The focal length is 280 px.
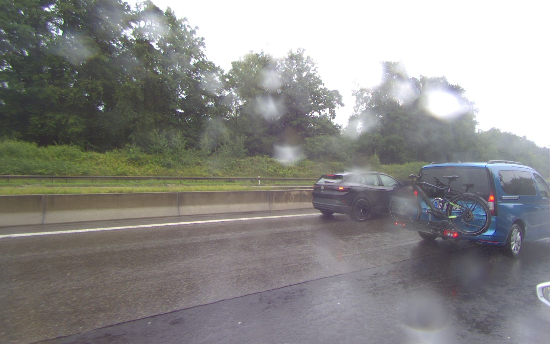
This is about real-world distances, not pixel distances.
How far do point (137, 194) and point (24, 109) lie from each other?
38751 mm

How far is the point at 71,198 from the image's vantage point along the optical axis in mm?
8002

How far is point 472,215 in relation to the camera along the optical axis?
15.1ft

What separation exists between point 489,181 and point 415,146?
7635 cm

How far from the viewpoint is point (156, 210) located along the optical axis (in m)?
9.09

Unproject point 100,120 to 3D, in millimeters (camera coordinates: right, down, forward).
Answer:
(-22827, -6621, 36545)

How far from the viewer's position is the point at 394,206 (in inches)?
233

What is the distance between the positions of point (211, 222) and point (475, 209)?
7.89 m

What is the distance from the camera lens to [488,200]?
4771 millimetres

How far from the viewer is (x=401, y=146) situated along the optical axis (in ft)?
220

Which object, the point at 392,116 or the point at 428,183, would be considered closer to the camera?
the point at 428,183

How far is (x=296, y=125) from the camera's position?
54567 millimetres

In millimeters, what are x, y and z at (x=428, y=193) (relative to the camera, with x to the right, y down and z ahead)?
(2870, 346, 5344)

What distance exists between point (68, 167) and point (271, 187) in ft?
89.1

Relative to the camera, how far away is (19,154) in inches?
1094

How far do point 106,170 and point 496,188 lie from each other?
33878 mm

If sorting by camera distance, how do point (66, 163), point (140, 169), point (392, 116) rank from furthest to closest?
point (392, 116)
point (140, 169)
point (66, 163)

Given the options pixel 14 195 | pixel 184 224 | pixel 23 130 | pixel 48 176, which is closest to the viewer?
pixel 14 195

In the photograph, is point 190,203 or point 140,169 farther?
point 140,169

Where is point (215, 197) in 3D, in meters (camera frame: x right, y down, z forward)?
(-2.20, 0.82, 10.15)

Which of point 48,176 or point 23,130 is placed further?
point 23,130

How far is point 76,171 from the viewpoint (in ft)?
94.9

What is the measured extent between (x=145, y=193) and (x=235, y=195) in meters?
3.08
